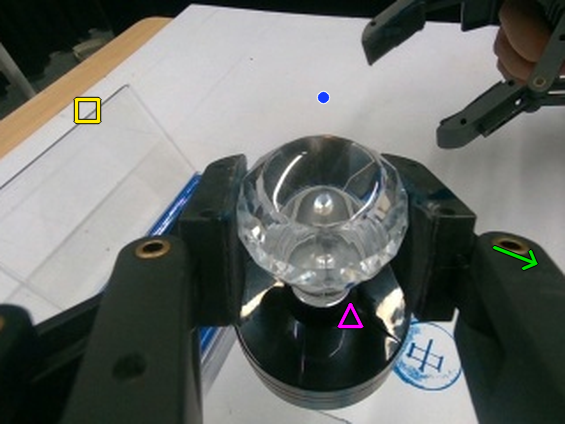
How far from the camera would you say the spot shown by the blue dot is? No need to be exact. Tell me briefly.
39 centimeters or so.

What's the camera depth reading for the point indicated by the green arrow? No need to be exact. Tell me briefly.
I'd say 7 centimeters.

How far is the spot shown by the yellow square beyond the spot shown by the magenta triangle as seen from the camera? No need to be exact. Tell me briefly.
Depth difference is 32 centimeters.

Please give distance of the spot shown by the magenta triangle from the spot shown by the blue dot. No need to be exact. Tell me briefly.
Around 32 centimeters.

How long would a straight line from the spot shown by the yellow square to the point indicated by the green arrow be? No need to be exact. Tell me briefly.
45 centimeters

